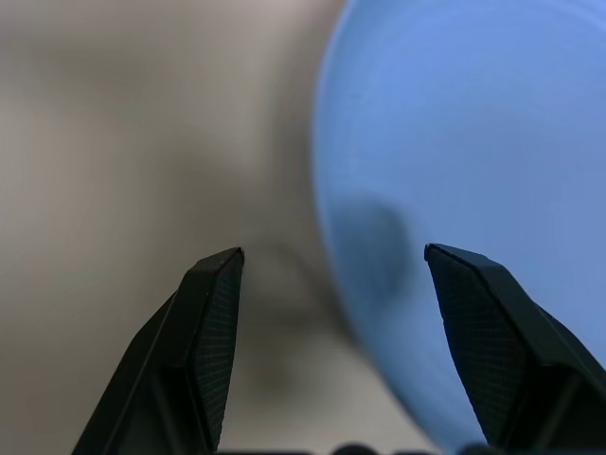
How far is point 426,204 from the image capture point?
12.0 centimetres

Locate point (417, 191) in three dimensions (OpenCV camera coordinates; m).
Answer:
(0.038, -0.012, 0.120)

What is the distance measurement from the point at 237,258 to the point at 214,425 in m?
0.04

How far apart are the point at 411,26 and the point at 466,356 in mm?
106

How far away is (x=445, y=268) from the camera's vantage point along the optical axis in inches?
3.69

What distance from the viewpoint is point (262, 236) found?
111mm

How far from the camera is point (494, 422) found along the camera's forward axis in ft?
0.24

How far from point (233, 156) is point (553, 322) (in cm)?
8.8

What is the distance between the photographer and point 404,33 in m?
0.12

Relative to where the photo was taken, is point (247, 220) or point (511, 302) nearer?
point (511, 302)

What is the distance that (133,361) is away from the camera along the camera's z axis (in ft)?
0.20

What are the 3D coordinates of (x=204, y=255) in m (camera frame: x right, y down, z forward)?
(-0.026, 0.008, 0.106)

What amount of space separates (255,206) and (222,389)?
0.169ft

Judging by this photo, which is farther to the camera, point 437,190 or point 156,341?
point 437,190

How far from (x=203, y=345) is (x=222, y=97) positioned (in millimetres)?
78

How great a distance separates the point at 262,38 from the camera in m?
0.12

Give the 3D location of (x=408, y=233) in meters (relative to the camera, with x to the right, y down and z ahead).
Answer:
(0.034, 0.002, 0.117)

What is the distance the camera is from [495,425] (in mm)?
72

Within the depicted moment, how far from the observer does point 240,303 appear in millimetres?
105

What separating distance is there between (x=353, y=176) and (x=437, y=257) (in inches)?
1.40
